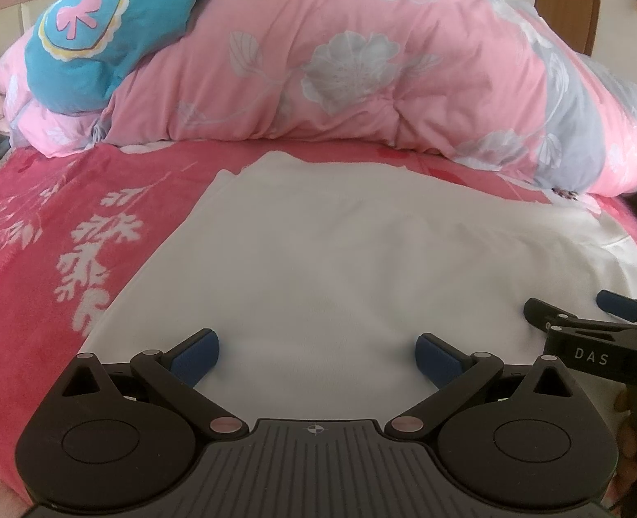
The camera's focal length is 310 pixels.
At what distance from the camera does the spot at pixel <348, 155> appear? Use millimetres.
About 341 mm

What is the distance between the camera and the spot at pixel <394, 288>? Use millimetres.
About 177 mm

Report the depth value at the spot at pixel <433, 289>. Use millimetres.
About 179 mm

In this image, which is closer: the spot at pixel <96, 322> or the spot at pixel <356, 12>?
The spot at pixel <96, 322>

Can you tell how far the spot at pixel <68, 344> is from the camera? Use millimetres.
About 131 mm

Say the depth of the spot at pixel <529, 252>. Use millimetres.
About 217 mm

Tell me how far it is between the spot at pixel <96, 322> and the spot at pixel <348, 155>. Use millimetres.
About 304 mm

